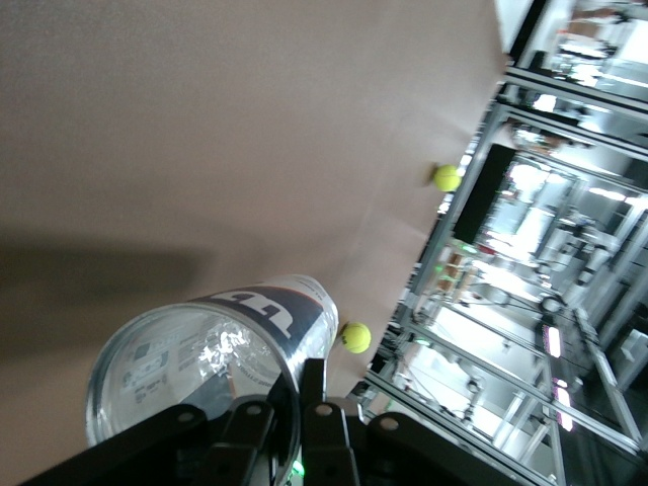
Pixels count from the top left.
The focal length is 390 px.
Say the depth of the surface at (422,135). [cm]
About 75.0 cm.
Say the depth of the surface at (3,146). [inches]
Approximately 6.7 in.
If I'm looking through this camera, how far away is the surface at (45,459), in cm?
Roughly 27.1 cm.
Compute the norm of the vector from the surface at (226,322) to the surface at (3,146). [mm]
Approximately 134 mm.
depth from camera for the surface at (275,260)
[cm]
Around 44.7 cm.
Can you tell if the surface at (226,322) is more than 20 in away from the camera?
no
